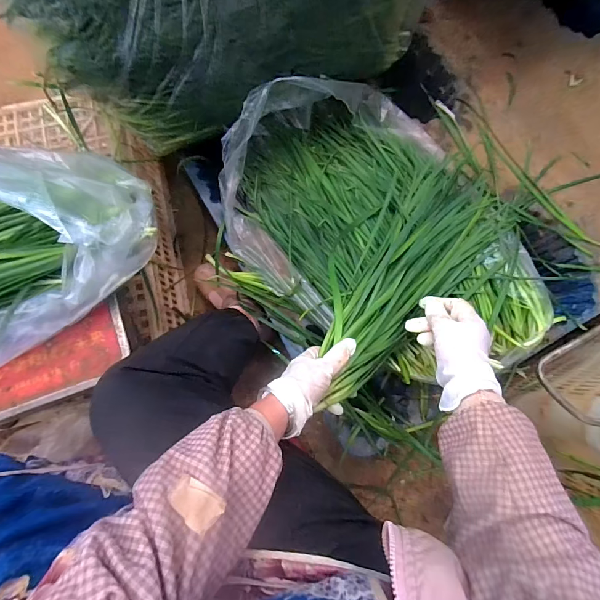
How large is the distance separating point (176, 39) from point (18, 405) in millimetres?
525

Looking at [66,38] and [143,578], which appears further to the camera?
[66,38]

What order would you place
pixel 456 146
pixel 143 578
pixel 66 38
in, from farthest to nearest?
pixel 456 146 > pixel 66 38 > pixel 143 578

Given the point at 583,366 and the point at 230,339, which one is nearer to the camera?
the point at 230,339

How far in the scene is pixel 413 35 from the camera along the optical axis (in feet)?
2.167

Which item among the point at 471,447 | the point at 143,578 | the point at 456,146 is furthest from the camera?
the point at 456,146

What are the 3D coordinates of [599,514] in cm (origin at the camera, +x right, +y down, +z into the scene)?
(44.9, 32.1, 51.7)

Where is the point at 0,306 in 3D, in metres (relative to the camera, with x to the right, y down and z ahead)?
(-0.357, 0.008, 0.411)

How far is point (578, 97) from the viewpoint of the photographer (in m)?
0.712

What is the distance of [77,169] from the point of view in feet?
1.086

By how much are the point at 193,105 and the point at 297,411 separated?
48.8cm

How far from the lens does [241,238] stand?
622 mm

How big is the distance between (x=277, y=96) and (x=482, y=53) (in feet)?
1.583

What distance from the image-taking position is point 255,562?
0.991 feet

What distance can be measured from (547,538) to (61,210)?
459 mm

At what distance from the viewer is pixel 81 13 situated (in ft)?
1.276

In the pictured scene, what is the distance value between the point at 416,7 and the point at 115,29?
495 mm

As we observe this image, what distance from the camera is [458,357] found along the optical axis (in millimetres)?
382

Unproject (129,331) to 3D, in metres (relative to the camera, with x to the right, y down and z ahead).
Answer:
(-0.249, 0.045, 0.503)

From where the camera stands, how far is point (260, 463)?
0.299 metres

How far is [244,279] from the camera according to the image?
2.039ft

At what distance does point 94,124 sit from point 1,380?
1.540 ft

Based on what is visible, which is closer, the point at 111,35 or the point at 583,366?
the point at 111,35
